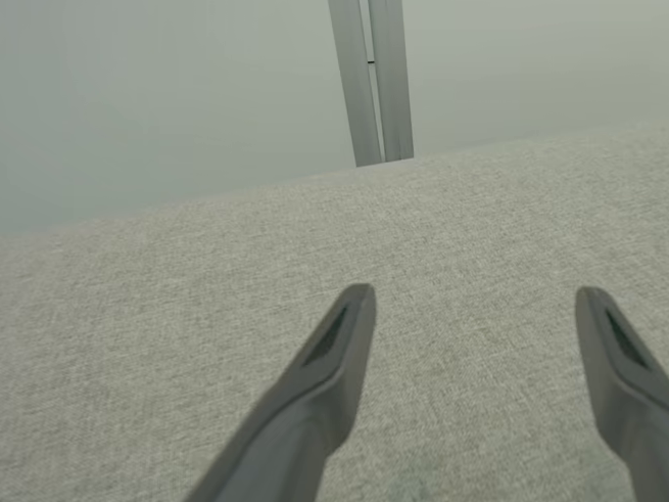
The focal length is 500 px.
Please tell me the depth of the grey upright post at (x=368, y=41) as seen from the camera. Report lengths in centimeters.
58.3 centimeters or so.
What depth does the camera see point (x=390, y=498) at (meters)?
The camera is 0.124 meters from point (x=390, y=498).
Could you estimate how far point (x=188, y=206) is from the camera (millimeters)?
That's 307 millimeters.
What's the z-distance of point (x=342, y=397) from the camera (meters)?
It's roughly 0.084 meters from the lens.
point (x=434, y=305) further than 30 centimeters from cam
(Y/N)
N
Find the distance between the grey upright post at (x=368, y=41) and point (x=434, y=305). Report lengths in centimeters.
My estimate is 47.6 centimeters.
